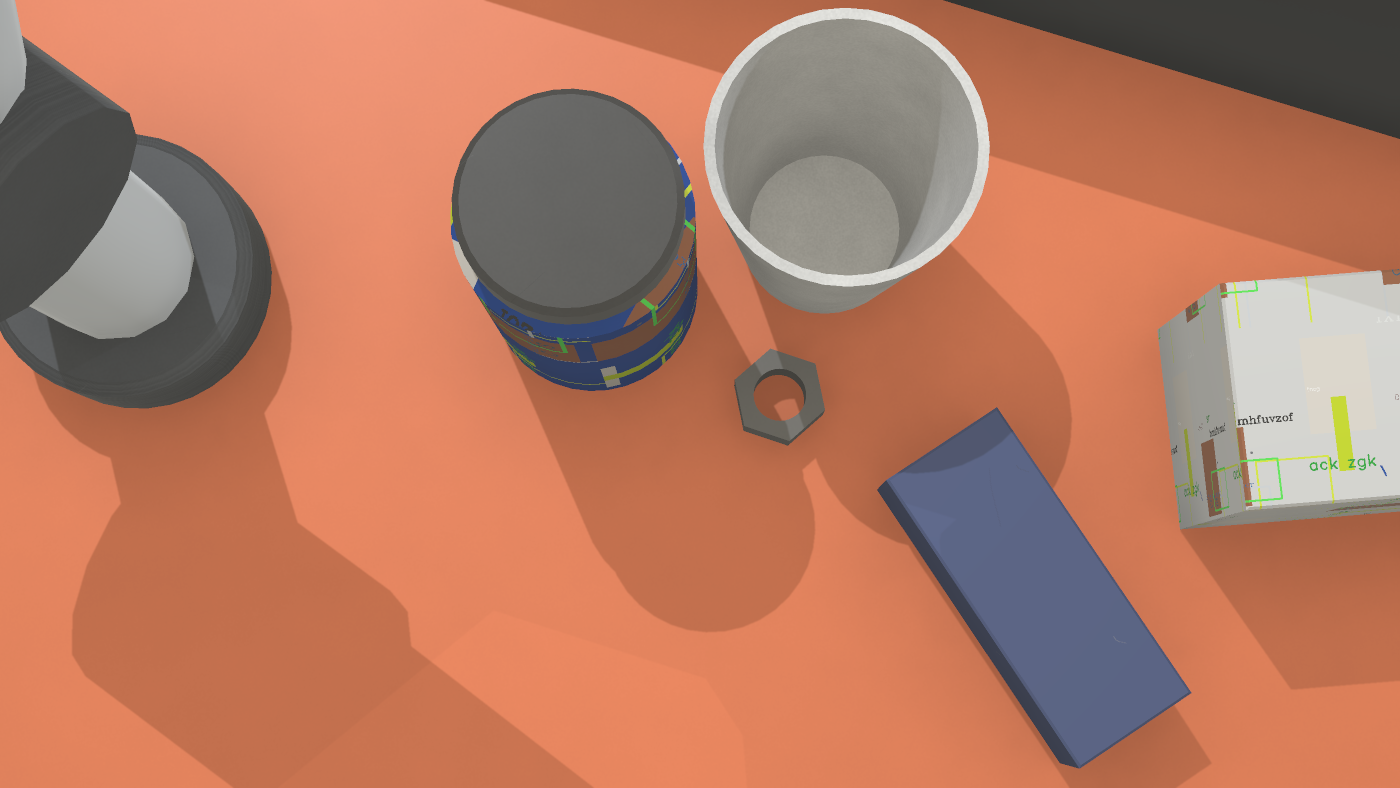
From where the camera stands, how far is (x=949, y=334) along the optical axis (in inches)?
25.14

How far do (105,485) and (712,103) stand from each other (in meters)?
0.24

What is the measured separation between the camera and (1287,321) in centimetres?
55.8

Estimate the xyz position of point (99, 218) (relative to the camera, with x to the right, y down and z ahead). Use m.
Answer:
(-0.146, -0.043, 0.487)

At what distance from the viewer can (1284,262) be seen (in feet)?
2.10

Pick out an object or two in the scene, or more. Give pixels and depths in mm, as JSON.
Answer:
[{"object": "block", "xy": [1033, 591], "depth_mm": 593}, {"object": "jar", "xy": [578, 237], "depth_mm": 513}]

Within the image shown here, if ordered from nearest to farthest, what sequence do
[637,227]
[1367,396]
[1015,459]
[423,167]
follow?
[637,227], [1367,396], [1015,459], [423,167]

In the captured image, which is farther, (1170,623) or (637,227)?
(1170,623)

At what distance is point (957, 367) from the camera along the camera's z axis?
637 mm

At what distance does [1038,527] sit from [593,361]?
142 millimetres

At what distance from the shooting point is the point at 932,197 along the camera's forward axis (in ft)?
1.94

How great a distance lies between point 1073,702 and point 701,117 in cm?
21.9

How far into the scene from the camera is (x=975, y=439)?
599mm

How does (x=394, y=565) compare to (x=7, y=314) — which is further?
(x=394, y=565)

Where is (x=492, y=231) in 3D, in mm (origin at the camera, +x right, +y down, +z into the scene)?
(-53, -42, 513)

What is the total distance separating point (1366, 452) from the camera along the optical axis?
21.77 inches

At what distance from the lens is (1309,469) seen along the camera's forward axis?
552 millimetres

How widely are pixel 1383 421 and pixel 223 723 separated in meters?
0.36
